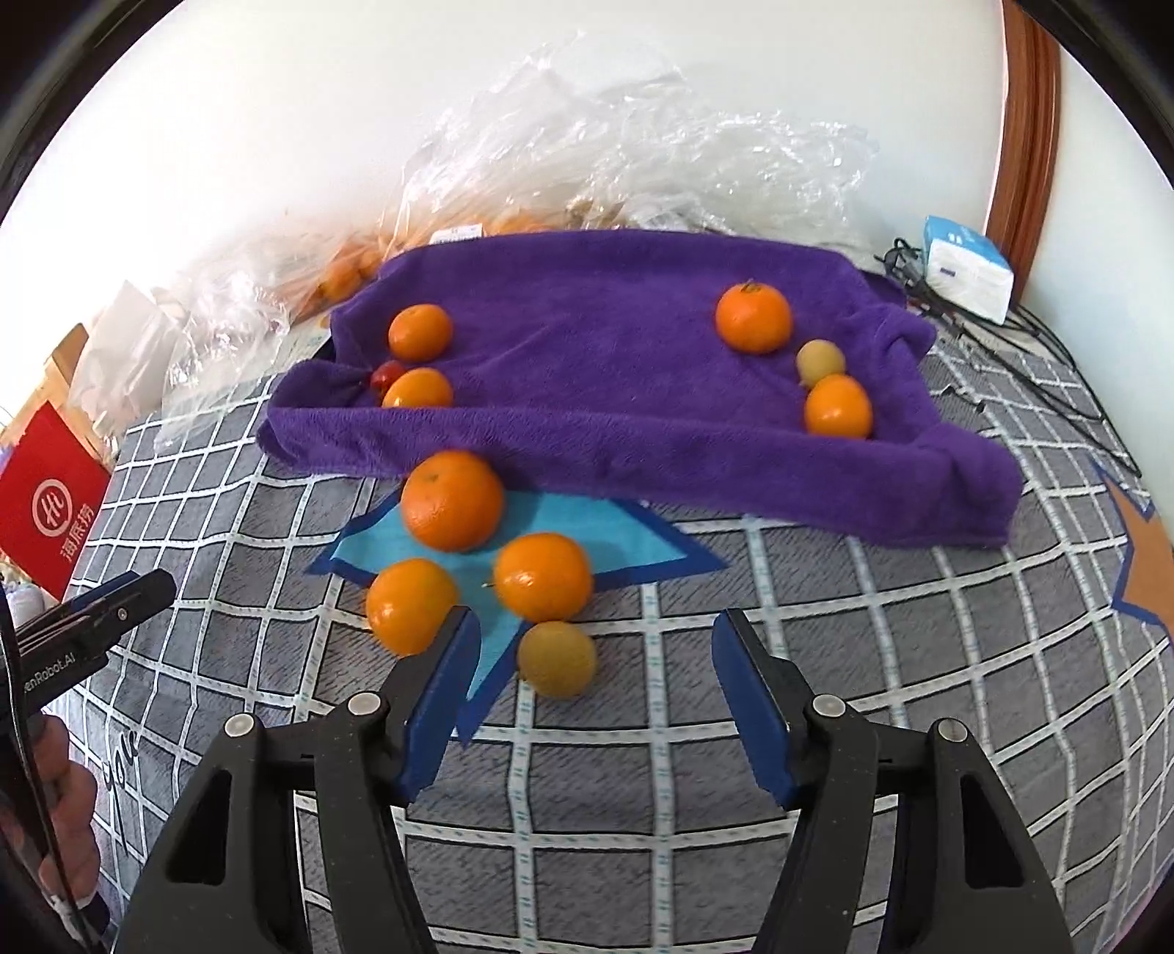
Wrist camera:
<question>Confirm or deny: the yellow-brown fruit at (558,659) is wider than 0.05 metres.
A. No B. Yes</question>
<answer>A</answer>
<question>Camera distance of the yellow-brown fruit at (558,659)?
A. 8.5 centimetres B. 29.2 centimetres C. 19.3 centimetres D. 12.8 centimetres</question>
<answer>D</answer>
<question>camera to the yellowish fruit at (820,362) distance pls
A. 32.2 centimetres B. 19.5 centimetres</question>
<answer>B</answer>
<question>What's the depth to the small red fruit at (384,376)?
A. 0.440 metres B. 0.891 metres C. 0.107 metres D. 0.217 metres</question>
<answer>D</answer>
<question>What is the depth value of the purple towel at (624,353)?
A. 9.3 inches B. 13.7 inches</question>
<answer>A</answer>
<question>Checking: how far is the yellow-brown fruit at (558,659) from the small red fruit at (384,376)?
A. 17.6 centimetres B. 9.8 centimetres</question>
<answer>A</answer>
